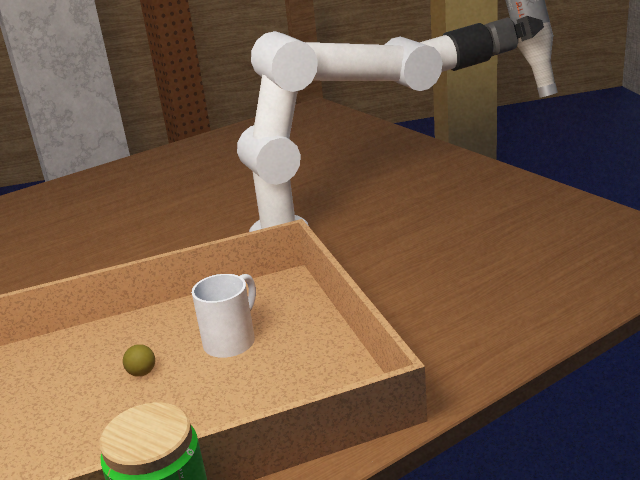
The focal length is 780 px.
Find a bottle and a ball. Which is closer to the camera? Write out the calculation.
Bottle: pixel (536, 44), depth ≈ 128.6 cm
Ball: pixel (138, 360), depth ≈ 95.4 cm
Depths: 95.4 < 128.6
Closer to the camera: ball
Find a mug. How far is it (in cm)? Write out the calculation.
Pixel: (225, 316)
Endpoints: (224, 274), (224, 357)
Size in the image = 357 - 274 = 83 px
Real size ≈ 10.7 cm
Distance from the camera = focal length * real size / size in the image = 780 * 10.7 / 83 = 100.6 cm
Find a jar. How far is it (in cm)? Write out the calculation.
Pixel: (151, 445)
Endpoints: (100, 441), (197, 441)
Size in the image = 197 - 100 = 97 px
Real size ≈ 8.2 cm
Distance from the camera = focal length * real size / size in the image = 780 * 8.2 / 97 = 65.9 cm
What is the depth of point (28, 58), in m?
2.60
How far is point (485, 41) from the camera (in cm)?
125.3
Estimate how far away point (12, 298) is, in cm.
104.7
